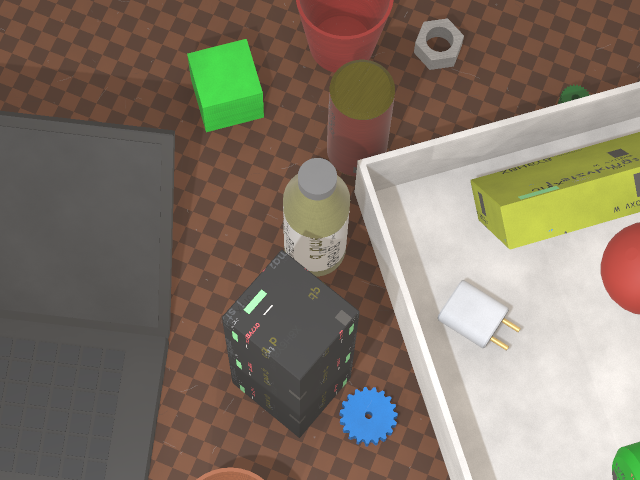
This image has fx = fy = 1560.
I'd like the distance from the camera to the cup near [342, 24]. Tell me briefly.

142 centimetres or so.

Give the depth of the box near [290, 342] relative to the camera. Tell me briefly.

It's roughly 112 centimetres from the lens.

Straight-line distance, the point at [231, 75] to the cup near [342, 24]? Tell me briefly.

About 13 centimetres apart.

Between the gear near [363, 424] and the nut near [441, 31], how far is it? Tell me briefly.

My estimate is 37 centimetres.

How far is the box near [290, 342] located from the point at [388, 398]? Tell me briefly.

Around 21 centimetres.

For this image, determine the depth of the point at [1, 297]. Tell me briefly.

That's 130 centimetres.

What is the depth value of the point at [75, 182]? Tell me briefly.

Depth: 123 centimetres.

the depth at the point at [403, 174]? Tell me briefly.

Approximately 135 centimetres.

